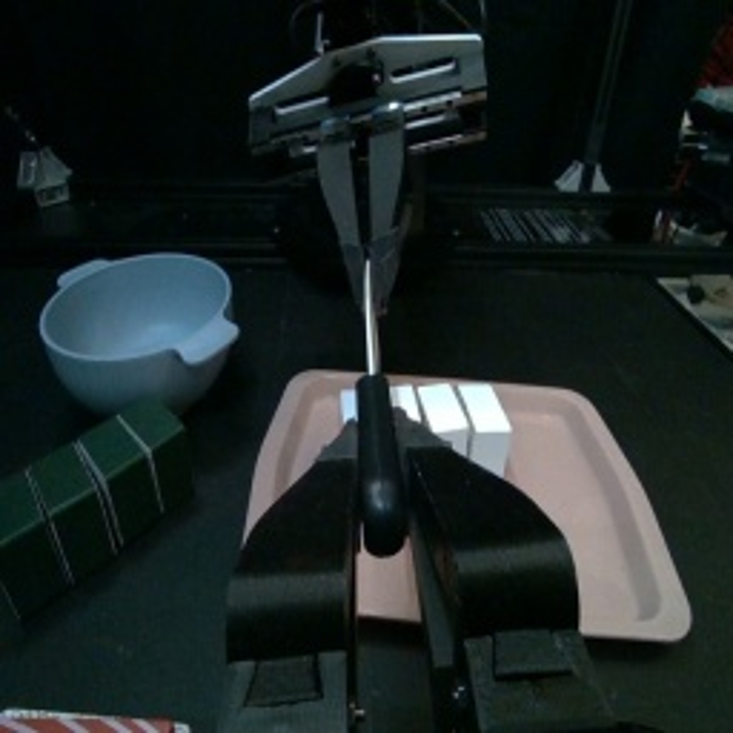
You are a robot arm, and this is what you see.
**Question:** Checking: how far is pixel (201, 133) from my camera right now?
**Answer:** 61.6 cm

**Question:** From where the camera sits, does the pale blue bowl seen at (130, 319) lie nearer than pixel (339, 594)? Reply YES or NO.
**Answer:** NO

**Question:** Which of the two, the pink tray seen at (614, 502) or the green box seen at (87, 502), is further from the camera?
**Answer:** the pink tray

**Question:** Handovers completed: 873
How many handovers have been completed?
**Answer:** A total of 873 handovers have been completed.

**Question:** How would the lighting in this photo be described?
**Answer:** The lighting is dim, and much of the background is in darkness.

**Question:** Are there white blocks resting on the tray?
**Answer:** Yes, there are white blocks resting on the tray.

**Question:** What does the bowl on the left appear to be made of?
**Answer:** The bowl appears to be made of plastic.

